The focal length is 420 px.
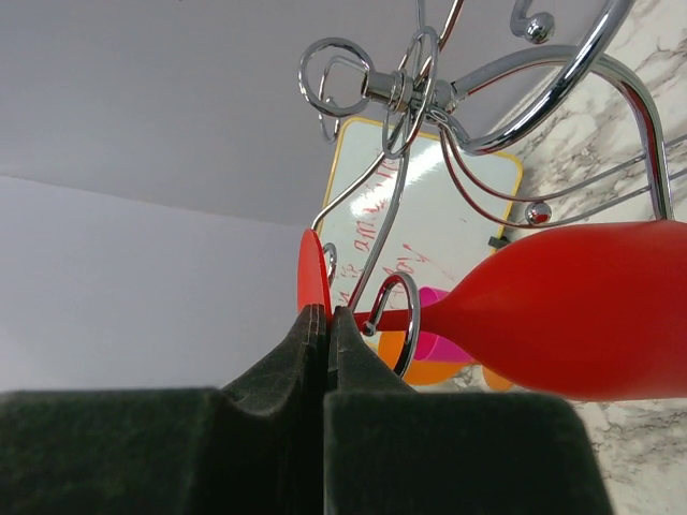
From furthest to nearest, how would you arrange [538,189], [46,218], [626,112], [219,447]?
[46,218], [538,189], [626,112], [219,447]

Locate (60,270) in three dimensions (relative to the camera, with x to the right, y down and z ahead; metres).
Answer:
(-0.598, 0.021, 0.870)

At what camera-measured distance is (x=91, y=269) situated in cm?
88.8

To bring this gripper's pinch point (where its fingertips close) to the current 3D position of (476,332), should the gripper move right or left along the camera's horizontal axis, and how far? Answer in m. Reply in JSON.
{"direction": "right", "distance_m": 0.056}

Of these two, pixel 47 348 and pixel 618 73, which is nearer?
pixel 618 73

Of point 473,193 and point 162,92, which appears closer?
point 473,193

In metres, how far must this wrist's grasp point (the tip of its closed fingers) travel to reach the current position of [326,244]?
0.562

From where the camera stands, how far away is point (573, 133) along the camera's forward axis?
0.524m

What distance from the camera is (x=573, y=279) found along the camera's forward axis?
5.97 inches

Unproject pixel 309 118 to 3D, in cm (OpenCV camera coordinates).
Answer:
(-6.1, -23.5, 69.5)

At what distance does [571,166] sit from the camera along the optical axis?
1.700ft

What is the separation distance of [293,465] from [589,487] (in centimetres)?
4.0

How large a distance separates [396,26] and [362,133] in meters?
0.160

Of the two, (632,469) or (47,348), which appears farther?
(47,348)

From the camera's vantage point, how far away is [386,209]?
2.148ft

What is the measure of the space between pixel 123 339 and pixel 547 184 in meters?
0.829

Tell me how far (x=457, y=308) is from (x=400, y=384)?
92 millimetres

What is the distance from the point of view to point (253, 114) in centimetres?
68.5

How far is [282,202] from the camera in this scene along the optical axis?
3.127ft

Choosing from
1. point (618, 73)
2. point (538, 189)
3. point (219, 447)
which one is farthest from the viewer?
point (538, 189)

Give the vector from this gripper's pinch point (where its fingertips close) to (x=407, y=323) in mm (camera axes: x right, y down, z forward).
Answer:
(29, 5, 13)

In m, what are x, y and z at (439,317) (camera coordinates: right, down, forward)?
(0.037, 0.023, 0.169)

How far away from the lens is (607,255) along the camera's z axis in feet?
0.503

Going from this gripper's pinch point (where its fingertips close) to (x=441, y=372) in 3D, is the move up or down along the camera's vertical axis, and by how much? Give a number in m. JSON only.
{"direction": "down", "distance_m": 0.121}

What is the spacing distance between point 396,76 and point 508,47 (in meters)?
0.482

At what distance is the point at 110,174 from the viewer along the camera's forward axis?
858 mm

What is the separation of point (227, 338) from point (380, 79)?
83.2 centimetres
